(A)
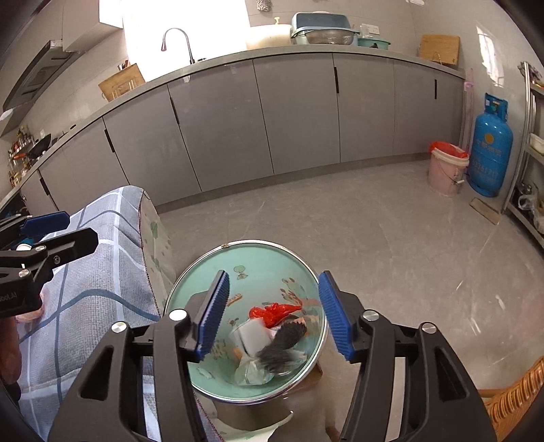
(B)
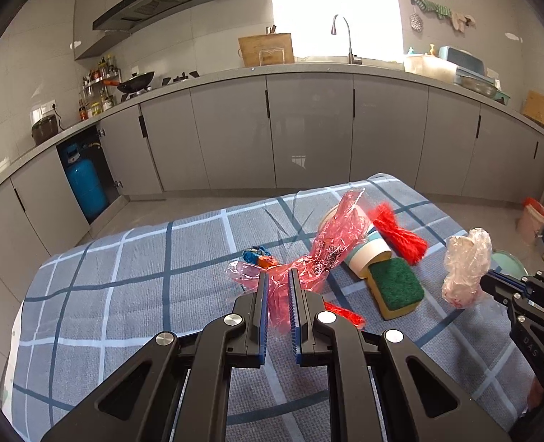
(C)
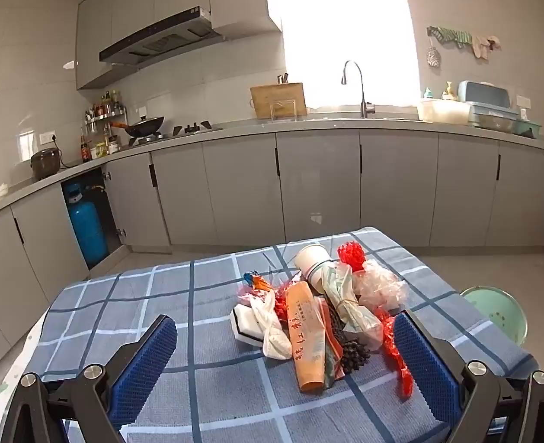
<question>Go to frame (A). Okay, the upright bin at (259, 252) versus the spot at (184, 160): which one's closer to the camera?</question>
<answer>The upright bin at (259, 252) is closest.</answer>
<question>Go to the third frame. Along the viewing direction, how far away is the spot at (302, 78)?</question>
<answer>I'd estimate 1684 millimetres.</answer>
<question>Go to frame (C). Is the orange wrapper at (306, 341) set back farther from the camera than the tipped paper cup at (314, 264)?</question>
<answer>No.</answer>
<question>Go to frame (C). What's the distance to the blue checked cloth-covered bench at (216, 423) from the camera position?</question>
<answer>Roughly 254 millimetres.</answer>
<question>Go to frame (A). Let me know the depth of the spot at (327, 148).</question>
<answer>It's roughly 1111 millimetres from the lens.</answer>
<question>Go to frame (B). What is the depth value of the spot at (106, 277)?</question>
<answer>Estimated at 287 millimetres.</answer>
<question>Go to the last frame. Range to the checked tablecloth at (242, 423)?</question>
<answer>It's 254 millimetres away.</answer>
